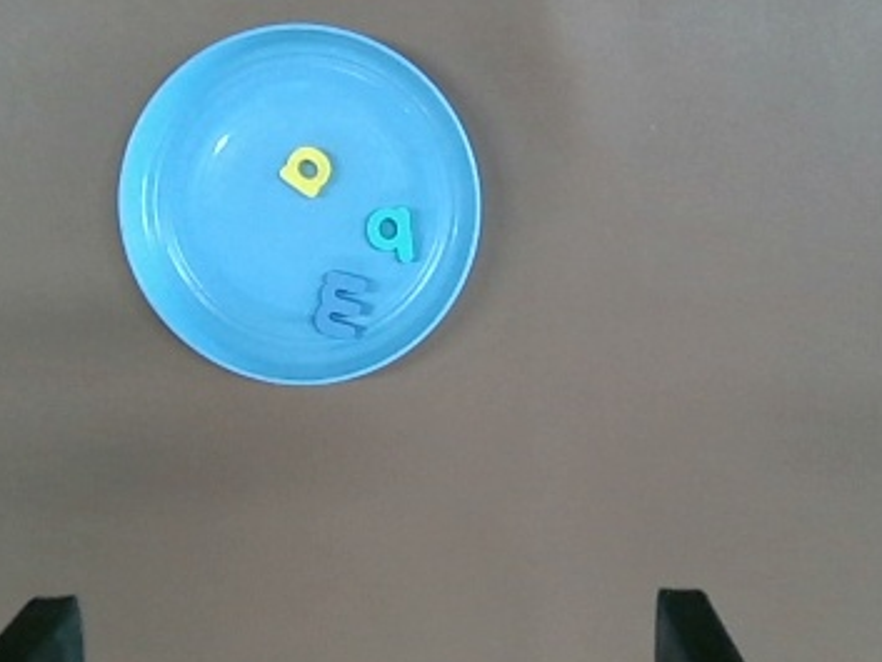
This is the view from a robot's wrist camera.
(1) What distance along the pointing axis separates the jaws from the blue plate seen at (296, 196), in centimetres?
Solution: about 39.0 cm
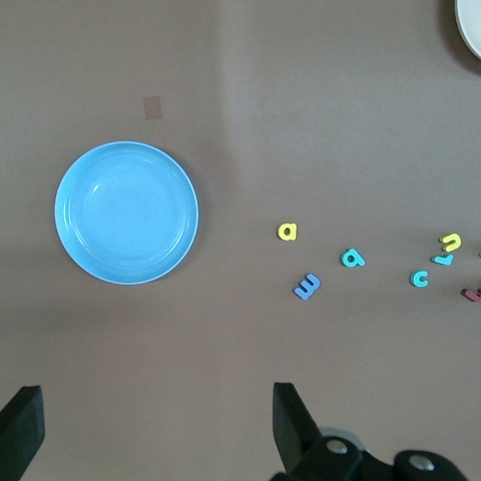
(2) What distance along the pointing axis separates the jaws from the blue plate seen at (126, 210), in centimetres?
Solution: about 39.8 cm
